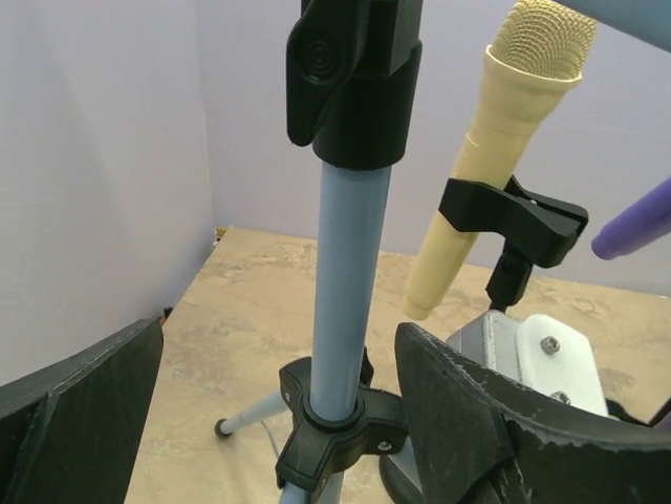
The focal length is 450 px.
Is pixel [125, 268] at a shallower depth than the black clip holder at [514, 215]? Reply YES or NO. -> NO
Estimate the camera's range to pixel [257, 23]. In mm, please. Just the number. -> 601
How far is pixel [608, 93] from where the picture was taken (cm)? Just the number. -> 58.1
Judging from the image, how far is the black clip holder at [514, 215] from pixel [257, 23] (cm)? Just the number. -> 48.1
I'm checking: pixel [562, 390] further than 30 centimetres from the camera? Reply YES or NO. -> NO
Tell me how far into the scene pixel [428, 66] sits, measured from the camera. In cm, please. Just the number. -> 59.9
